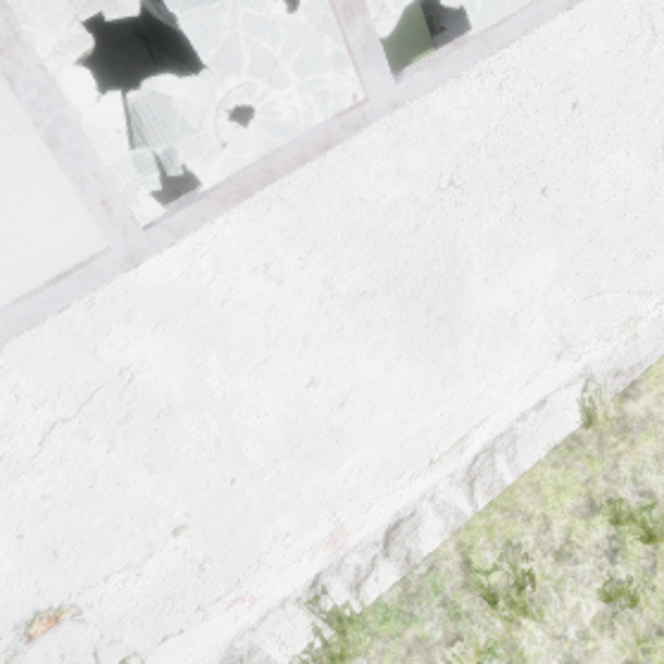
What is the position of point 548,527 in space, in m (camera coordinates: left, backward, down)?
(-1.31, -4.82, 1.11)

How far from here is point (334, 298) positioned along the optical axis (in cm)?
379

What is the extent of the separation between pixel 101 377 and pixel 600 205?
9.47ft

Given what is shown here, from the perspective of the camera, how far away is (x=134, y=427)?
362 centimetres

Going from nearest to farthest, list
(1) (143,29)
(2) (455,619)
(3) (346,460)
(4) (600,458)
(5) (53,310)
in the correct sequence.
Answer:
(5) (53,310) < (3) (346,460) < (2) (455,619) < (4) (600,458) < (1) (143,29)

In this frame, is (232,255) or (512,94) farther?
(512,94)

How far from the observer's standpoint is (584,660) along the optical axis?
4.26 meters

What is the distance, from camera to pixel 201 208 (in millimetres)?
3288

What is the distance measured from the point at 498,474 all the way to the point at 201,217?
2.71m

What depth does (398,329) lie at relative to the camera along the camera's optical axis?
4077 mm

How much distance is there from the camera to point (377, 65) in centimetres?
333

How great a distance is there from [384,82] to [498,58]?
65cm

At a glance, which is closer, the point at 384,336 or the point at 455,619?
the point at 384,336

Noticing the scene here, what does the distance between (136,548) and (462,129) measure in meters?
2.52

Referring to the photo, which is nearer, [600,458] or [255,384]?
[255,384]

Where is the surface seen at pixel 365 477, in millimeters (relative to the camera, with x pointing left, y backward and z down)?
(-202, -4455, 742)

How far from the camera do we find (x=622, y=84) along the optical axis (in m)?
4.02

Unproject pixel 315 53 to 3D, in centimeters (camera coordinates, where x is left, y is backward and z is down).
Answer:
(23, -1000, -386)

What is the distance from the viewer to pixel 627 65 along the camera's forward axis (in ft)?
13.0

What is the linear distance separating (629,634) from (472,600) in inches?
35.7

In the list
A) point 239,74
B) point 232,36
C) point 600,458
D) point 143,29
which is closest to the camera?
point 600,458

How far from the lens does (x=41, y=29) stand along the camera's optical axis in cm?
1747

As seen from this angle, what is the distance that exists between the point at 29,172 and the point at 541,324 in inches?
399
